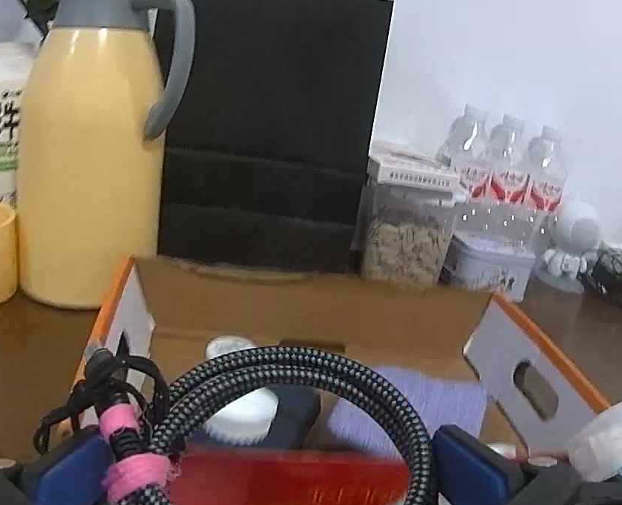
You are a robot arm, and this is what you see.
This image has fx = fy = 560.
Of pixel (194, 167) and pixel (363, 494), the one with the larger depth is pixel (194, 167).
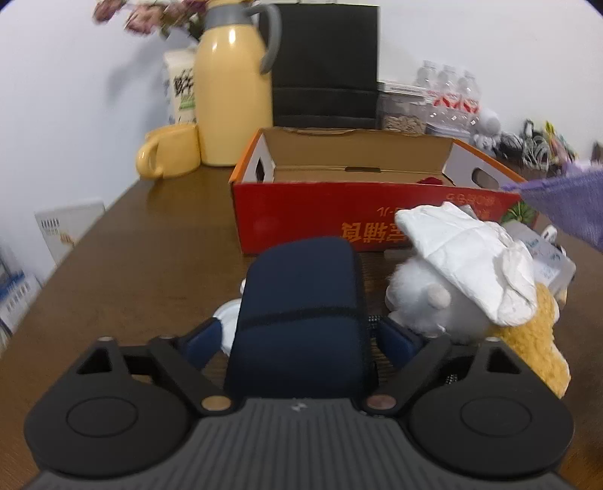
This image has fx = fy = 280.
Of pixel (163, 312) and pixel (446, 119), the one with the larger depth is pixel (446, 119).
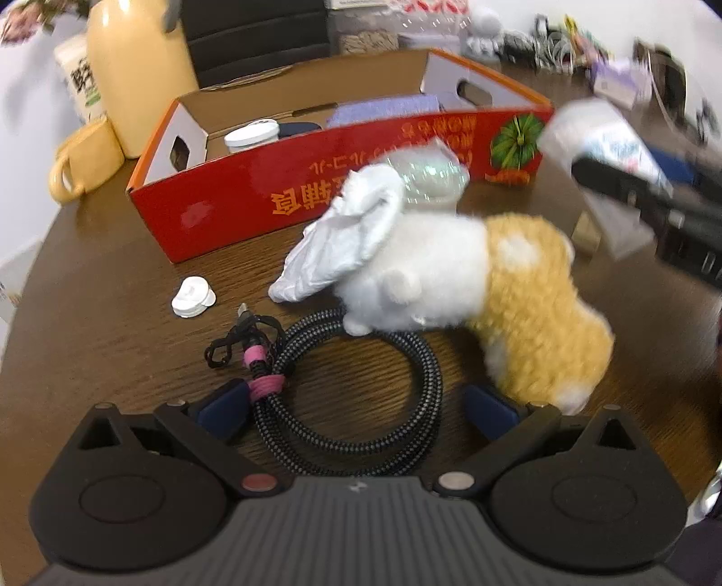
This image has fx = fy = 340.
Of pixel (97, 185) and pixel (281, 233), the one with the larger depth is pixel (97, 185).
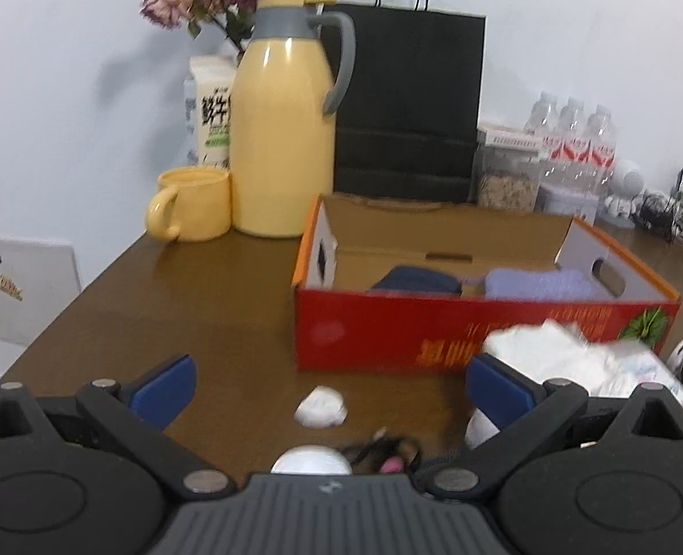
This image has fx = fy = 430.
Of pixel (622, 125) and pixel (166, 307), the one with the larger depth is pixel (622, 125).
